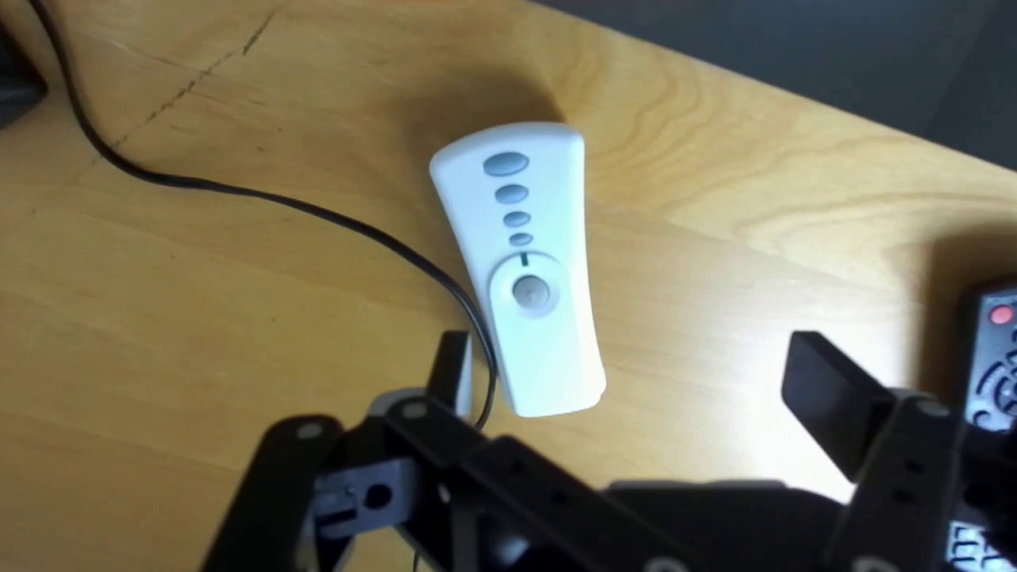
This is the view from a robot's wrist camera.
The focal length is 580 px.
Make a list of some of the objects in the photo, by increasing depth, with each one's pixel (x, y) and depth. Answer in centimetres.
1. white remote control: [512, 195], 22.4 cm
2. black plastic object: [22, 87], 22.8 cm

